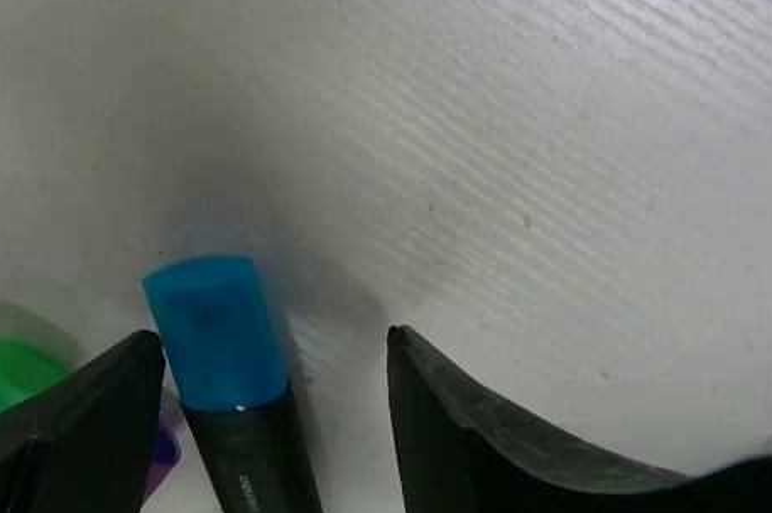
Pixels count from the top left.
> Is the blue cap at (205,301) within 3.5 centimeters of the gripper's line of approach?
Yes.
